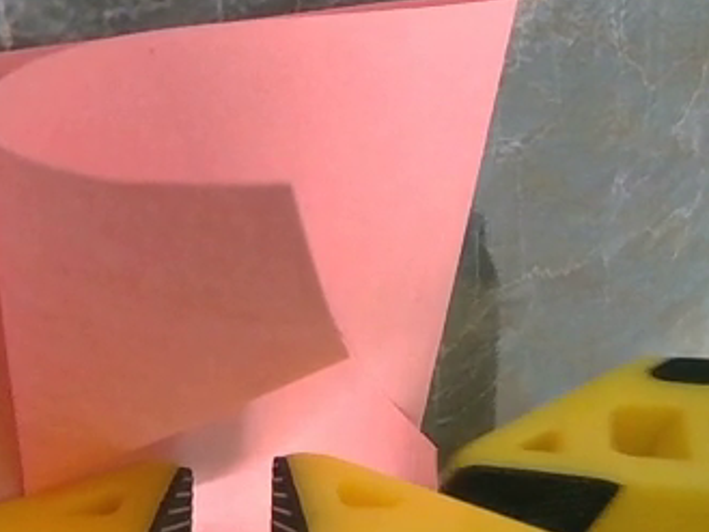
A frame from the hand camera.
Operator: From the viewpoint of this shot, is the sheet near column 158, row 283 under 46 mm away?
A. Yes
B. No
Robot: B
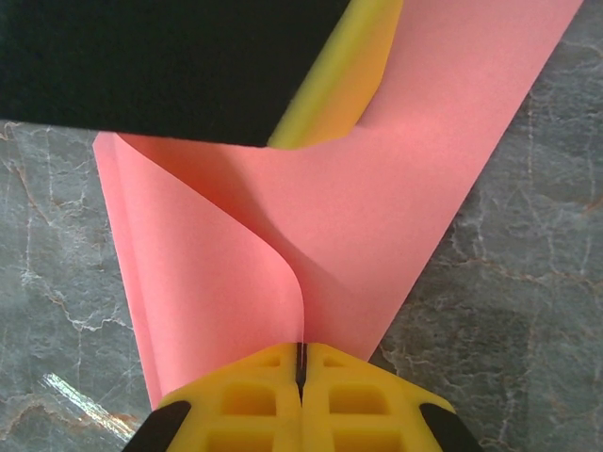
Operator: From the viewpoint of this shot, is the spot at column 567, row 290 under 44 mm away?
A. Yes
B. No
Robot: B
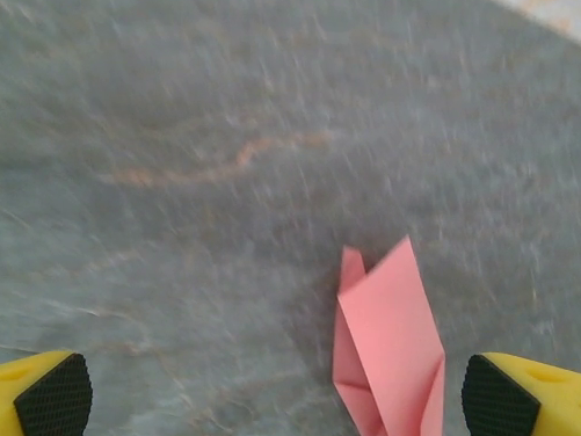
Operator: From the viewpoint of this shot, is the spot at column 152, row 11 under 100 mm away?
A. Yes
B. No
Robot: B
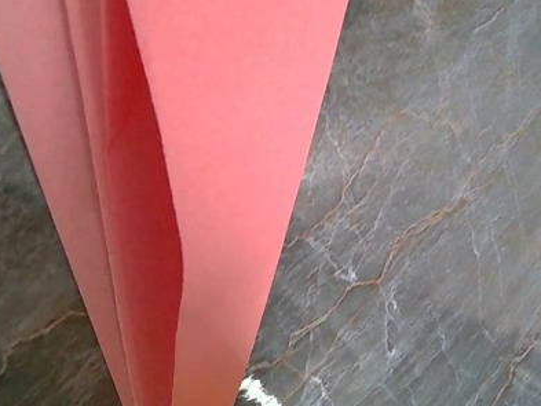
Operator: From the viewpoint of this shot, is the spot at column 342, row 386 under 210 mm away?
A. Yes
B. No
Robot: A
